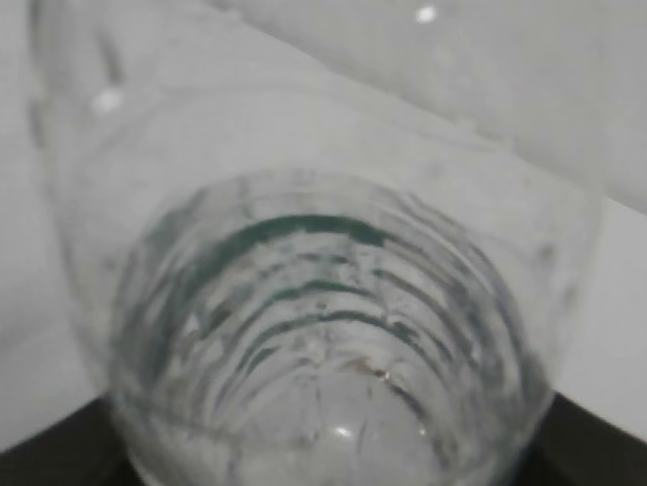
1. How far off is point (8, 319) from whoever took this picture, in cm? Leave out the unit.
28.6
2. Find the depth of point (12, 437). I need it in cm. Leave out the unit.
23.8
3. Tell me whether point (616, 281) is closer to the camera than point (43, 377).
No
4. delta depth point (616, 228) vs point (629, 414), in cm? Leave out the unit.
11.5
